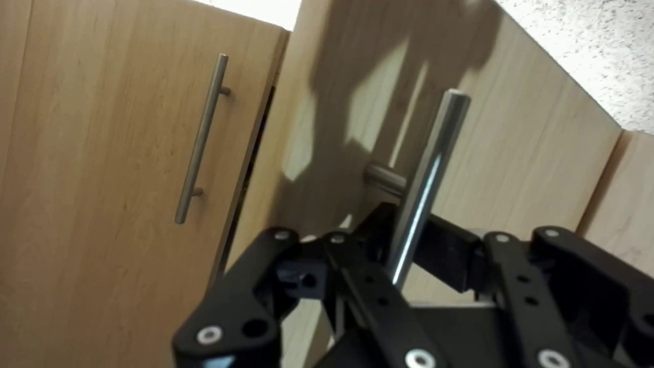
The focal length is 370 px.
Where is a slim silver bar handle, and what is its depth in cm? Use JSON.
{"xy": [216, 90], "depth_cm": 41.8}
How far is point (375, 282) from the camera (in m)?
0.096
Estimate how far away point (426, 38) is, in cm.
15.7
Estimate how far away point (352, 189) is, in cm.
15.9
